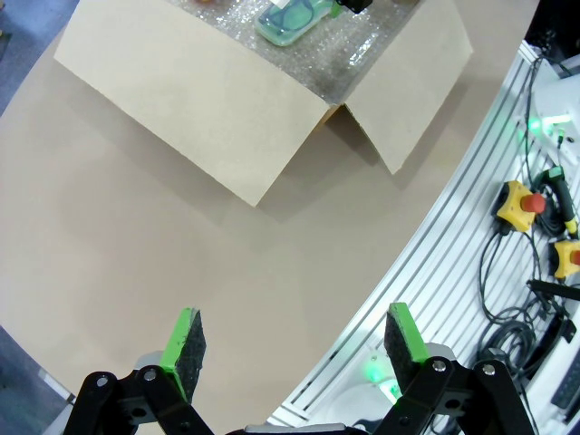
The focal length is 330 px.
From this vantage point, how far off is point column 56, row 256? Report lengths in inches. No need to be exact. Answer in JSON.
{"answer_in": 14}
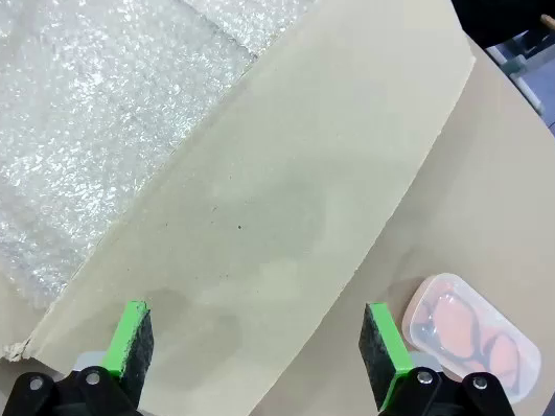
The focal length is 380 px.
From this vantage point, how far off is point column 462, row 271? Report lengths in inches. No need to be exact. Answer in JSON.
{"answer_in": 11}
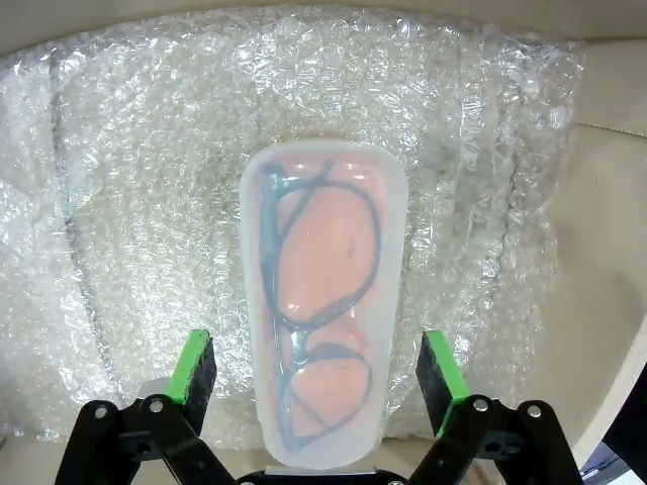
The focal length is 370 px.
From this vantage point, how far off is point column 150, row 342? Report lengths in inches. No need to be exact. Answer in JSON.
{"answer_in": 7}
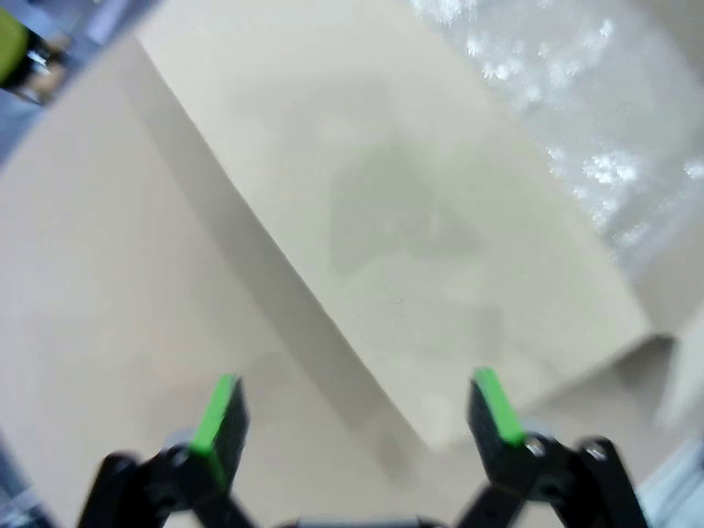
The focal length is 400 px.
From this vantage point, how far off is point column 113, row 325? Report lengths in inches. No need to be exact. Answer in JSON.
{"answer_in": 11}
